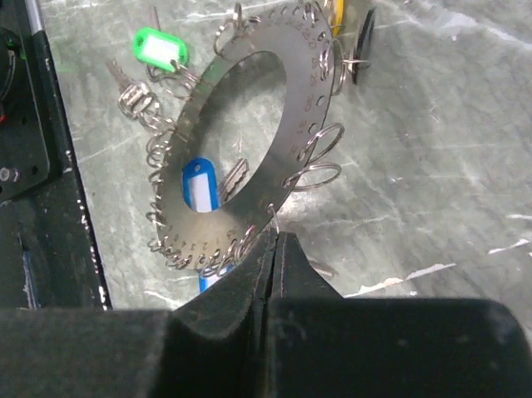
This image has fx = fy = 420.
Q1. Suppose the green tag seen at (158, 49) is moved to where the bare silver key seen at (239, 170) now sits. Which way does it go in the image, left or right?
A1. right

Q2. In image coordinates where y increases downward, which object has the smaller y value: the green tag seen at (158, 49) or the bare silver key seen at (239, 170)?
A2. the green tag

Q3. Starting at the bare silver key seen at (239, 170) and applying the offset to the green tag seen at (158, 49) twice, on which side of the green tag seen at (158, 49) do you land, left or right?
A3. left

